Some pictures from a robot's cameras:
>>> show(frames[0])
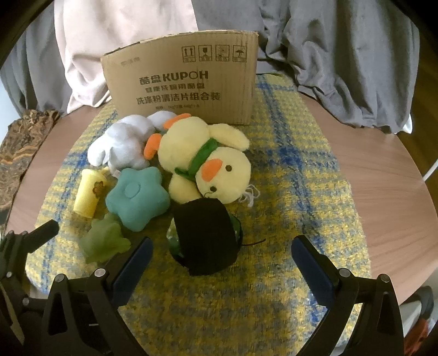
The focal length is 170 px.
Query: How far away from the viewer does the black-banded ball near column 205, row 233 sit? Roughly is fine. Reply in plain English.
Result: The camera sees the black-banded ball near column 205, row 233 at a depth of 11 cm.
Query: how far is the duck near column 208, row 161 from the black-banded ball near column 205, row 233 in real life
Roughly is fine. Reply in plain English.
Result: The black-banded ball near column 205, row 233 and the duck near column 208, row 161 sit about 7 cm from each other.
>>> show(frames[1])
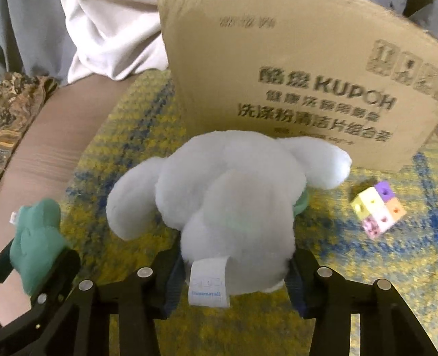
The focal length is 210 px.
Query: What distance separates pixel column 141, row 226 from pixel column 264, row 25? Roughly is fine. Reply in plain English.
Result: The direct distance between pixel column 141, row 226 and pixel column 264, row 25 works out to 14 cm.
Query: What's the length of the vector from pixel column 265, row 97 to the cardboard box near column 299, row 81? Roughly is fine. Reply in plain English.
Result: The segment joining pixel column 265, row 97 and the cardboard box near column 299, row 81 has a length of 3 cm.
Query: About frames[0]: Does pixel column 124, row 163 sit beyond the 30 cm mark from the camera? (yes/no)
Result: No.
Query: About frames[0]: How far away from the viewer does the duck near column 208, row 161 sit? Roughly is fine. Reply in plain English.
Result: The range from the camera to the duck near column 208, row 161 is 15 cm.
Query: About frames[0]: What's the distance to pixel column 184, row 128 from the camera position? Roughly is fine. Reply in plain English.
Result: The estimated depth of pixel column 184, row 128 from the camera is 17 cm.
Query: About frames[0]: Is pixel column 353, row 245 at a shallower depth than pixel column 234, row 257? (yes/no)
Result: No.
